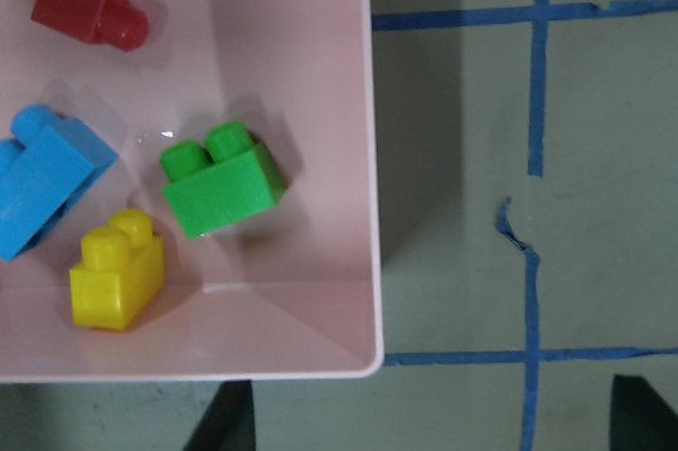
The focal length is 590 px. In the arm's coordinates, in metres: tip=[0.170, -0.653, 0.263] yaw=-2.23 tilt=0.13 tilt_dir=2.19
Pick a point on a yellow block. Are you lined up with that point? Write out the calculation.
Yellow block: pixel (119, 275)
Where the gripper would land: (417, 173)
Offset right in the picture ~ -0.182 m
Offset up in the picture ~ -0.042 m
Picture right, in the arm's axes = (cos(yaw), sin(yaw)) = (cos(-2.23), sin(-2.23)) = (-0.612, -0.790)
Picture up, in the arm's axes = (-sin(yaw), cos(yaw)) = (0.790, -0.612)
Move = offset right * picture right + offset up * picture up = -0.182 * (-0.612, -0.790) + (-0.042) * (0.790, -0.612) = (0.078, 0.169) m
Target = tip + move = (0.170, -0.653) + (0.078, 0.169) = (0.248, -0.484) m
Distance to move = sqrt(0.078**2 + 0.169**2) = 0.186 m
Lined up (within 0.02 m)? 0.186 >= 0.02, so no
